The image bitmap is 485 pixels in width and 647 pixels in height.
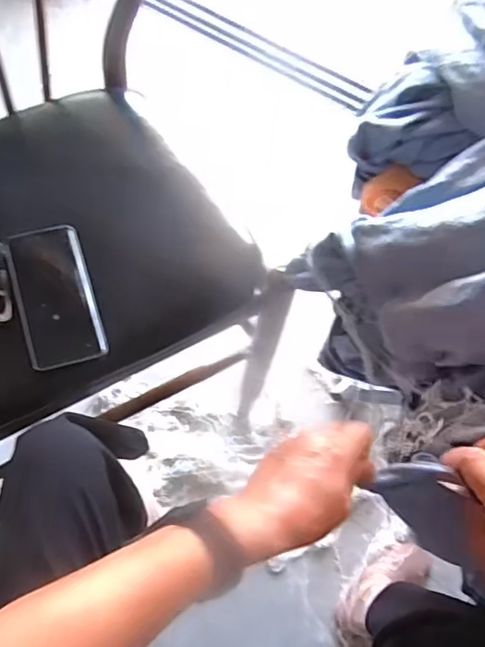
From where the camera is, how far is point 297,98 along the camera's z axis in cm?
109.8

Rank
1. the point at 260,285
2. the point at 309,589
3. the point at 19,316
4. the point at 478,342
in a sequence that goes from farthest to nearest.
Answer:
1. the point at 309,589
2. the point at 260,285
3. the point at 19,316
4. the point at 478,342

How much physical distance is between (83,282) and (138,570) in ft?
1.130

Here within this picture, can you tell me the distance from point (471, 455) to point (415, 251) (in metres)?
0.159

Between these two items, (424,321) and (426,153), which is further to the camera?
(426,153)

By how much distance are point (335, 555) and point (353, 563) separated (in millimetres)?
32

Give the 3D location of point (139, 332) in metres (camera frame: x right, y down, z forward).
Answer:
(-0.109, 0.011, 0.554)

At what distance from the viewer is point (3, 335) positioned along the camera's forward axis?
541 mm

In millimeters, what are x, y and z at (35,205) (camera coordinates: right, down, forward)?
(-266, -146, 690)

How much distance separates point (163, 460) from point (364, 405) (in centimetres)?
35.1

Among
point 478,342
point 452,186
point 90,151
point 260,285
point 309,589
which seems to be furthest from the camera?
point 309,589

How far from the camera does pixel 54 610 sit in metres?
0.251

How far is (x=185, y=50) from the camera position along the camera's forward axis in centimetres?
108.4

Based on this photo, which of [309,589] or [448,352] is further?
[309,589]

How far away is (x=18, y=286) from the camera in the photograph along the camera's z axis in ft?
1.790

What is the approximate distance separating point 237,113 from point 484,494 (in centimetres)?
87.8

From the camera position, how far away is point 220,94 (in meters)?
1.068

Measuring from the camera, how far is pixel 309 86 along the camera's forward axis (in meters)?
1.119

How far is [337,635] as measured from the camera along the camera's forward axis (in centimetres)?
77.6

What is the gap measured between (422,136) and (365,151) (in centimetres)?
5.1

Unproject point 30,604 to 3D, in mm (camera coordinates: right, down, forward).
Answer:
(-112, 148, 252)

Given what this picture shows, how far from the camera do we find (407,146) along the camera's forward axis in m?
0.554

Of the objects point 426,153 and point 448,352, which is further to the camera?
point 426,153
